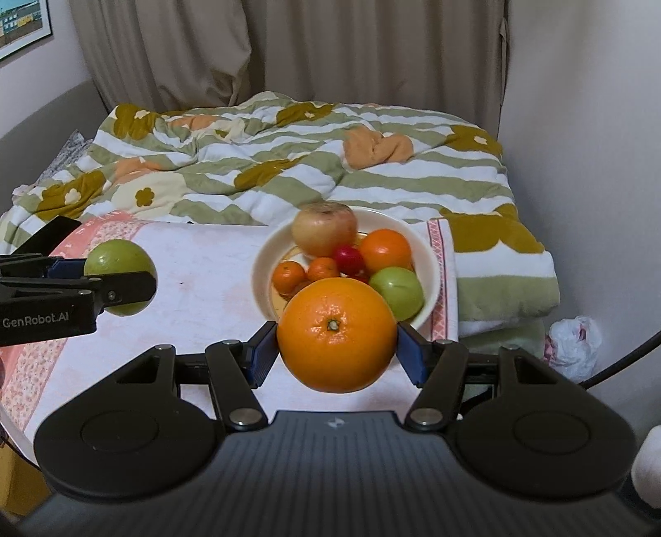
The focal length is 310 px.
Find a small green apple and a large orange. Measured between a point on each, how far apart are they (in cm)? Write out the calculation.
Small green apple: at (398, 284), depth ~ 27.2 cm
Large orange: at (338, 329), depth ~ 11.5 cm
Offset across the image ~ 5.5 cm
Depth offset = 27.2 - 11.5 = 15.7 cm
Total distance = sqrt(offset across the image**2 + depth offset**2) = sqrt(5.5**2 + 15.7**2) = 16.6 cm
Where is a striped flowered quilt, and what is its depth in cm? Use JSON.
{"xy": [248, 162], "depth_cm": 88.6}
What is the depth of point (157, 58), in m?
1.10
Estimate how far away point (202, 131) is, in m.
0.99
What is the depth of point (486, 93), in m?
1.10
